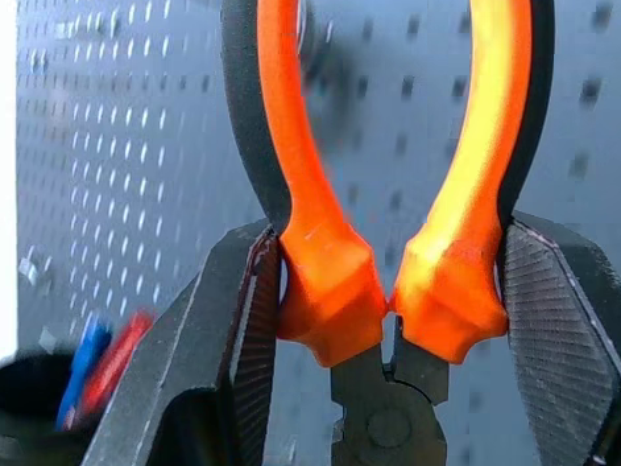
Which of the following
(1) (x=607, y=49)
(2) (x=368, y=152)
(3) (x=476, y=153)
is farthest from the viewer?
(2) (x=368, y=152)

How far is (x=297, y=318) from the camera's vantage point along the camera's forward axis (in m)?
0.09

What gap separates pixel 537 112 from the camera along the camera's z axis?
3.26 inches

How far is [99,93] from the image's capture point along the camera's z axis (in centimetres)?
37.0

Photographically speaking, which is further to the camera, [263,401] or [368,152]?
[368,152]

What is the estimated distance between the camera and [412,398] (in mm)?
95

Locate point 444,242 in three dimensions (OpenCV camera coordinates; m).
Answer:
(0.023, 0.001, 0.088)

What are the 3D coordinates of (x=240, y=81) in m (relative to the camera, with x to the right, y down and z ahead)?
(-0.011, -0.024, 0.081)

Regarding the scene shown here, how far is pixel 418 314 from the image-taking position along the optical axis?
3.56 inches

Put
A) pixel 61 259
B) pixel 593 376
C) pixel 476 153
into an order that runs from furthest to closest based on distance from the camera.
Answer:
pixel 61 259, pixel 476 153, pixel 593 376

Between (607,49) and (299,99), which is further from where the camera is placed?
(607,49)

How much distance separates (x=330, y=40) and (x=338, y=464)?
0.18 meters

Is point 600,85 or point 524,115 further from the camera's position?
point 600,85

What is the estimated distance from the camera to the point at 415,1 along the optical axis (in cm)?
19.3

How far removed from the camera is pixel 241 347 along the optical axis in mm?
69

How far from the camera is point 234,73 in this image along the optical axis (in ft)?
0.27

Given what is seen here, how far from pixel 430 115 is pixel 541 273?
127 mm

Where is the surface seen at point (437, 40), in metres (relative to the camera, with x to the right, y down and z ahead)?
(0.048, -0.073, 0.189)

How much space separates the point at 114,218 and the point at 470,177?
326 mm

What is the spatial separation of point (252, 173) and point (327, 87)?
15.0 cm

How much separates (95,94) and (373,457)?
352 mm

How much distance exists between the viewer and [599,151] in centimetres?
16.1

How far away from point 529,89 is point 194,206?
242mm
